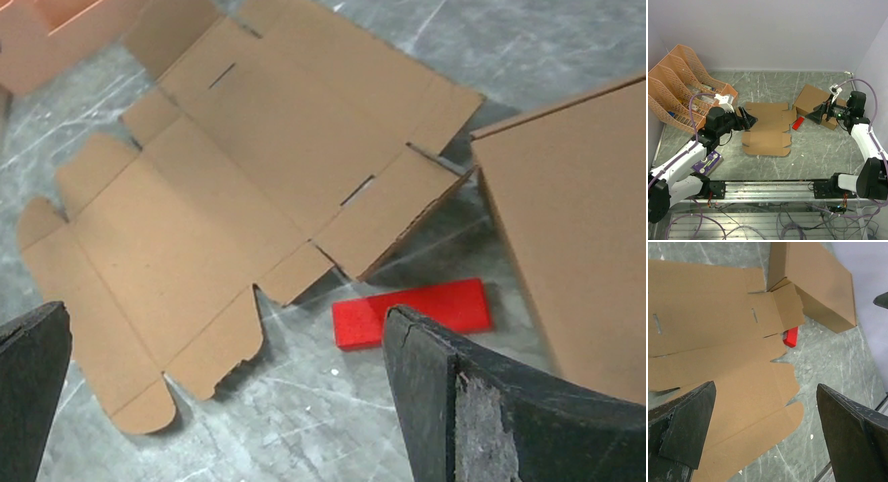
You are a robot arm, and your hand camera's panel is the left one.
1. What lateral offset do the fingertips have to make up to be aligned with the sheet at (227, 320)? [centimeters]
1.0 centimeters left.
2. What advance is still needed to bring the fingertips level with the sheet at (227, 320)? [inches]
Approx. 4.4 inches.
